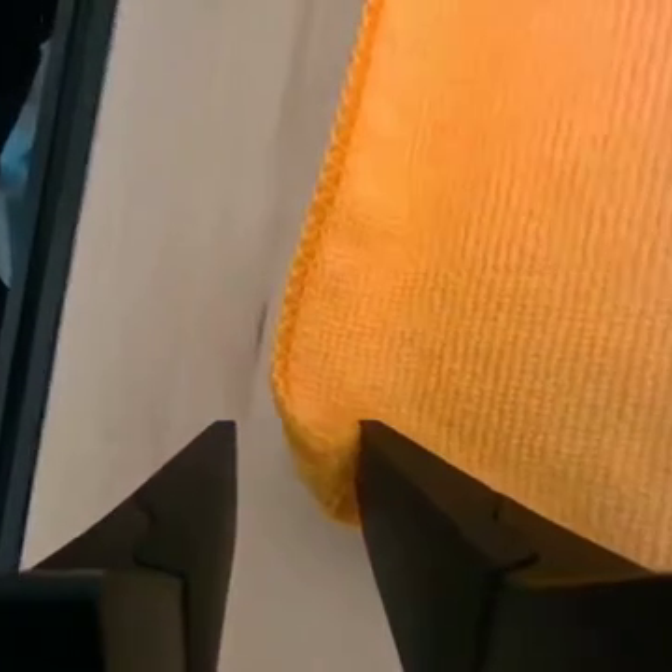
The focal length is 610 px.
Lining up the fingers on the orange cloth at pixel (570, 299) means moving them 4.1 cm right and 2.8 cm up.
